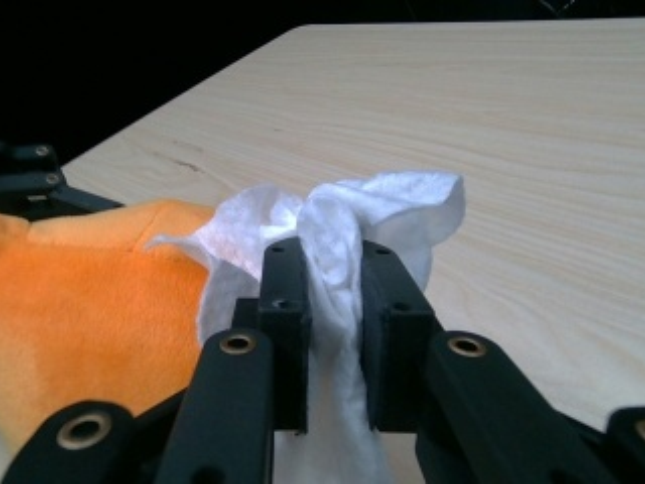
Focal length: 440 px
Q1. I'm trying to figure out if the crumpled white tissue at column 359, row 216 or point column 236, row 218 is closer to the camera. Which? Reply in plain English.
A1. The crumpled white tissue at column 359, row 216 sits closer.

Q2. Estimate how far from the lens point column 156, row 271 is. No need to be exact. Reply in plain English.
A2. 13cm.

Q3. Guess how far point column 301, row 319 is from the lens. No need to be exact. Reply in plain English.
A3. 7cm or so.

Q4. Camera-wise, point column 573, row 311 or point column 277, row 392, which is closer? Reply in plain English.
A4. Looks like point column 277, row 392.

